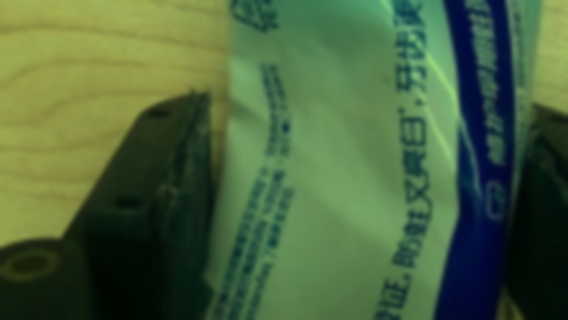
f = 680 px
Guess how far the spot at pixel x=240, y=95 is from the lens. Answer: It's about 8.2 cm away.
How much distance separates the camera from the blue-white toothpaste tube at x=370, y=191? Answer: 7.1 cm from the camera.
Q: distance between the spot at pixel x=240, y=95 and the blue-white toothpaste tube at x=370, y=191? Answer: roughly 2.1 cm
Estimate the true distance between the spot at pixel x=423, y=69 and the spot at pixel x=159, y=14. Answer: They're about 5.5 cm apart.
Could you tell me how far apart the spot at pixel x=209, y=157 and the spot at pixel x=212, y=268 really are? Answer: Just about 1.9 cm.
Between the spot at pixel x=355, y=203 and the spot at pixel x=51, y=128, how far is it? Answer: The distance is about 6.1 cm.
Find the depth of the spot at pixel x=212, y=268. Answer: 8.3 cm from the camera.
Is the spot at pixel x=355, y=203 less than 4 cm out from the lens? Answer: No
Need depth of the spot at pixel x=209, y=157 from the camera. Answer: That's 9.6 cm.
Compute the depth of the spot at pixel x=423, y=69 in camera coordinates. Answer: Depth: 7.4 cm.
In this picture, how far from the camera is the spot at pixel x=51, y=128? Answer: 11.1 cm from the camera.
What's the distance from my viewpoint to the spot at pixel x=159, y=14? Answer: Close to 11.2 cm.
